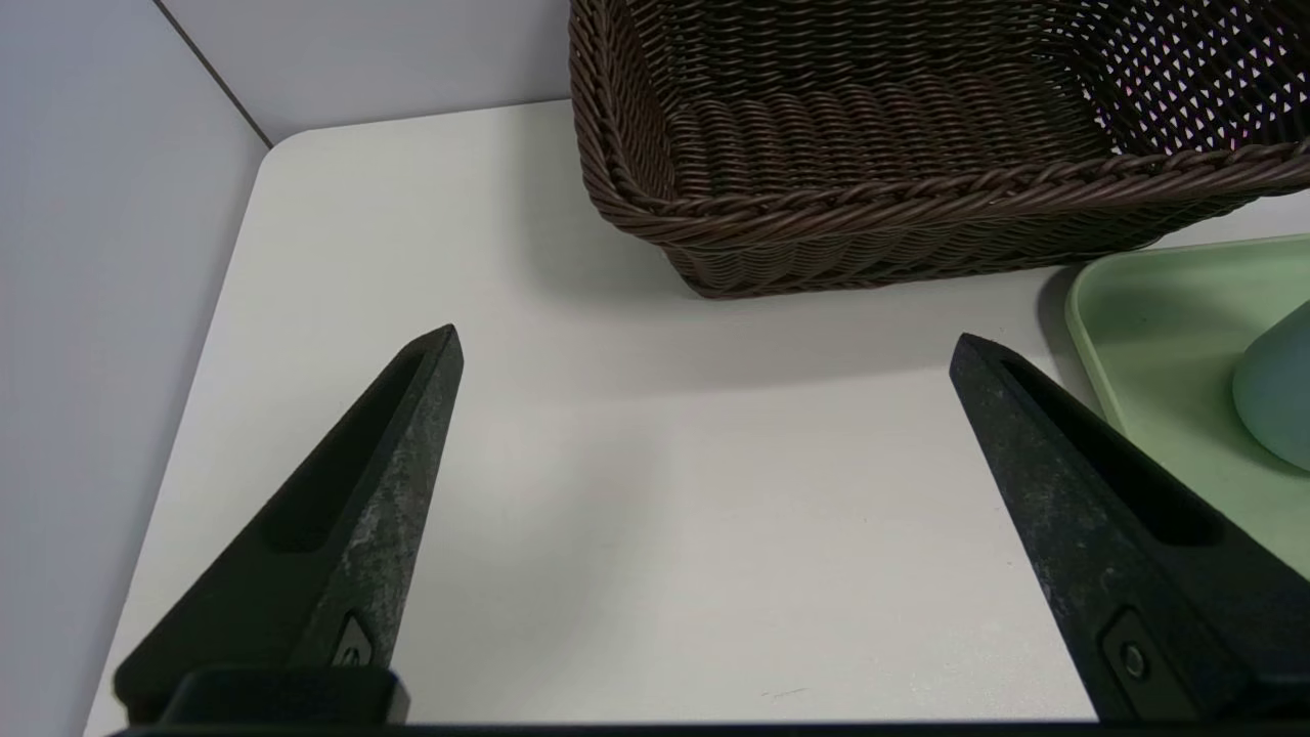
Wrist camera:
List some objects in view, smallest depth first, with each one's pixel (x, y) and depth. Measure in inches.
green plastic tray: [1160, 337]; 11.6 in
brown wicker basket: [767, 146]; 14.1 in

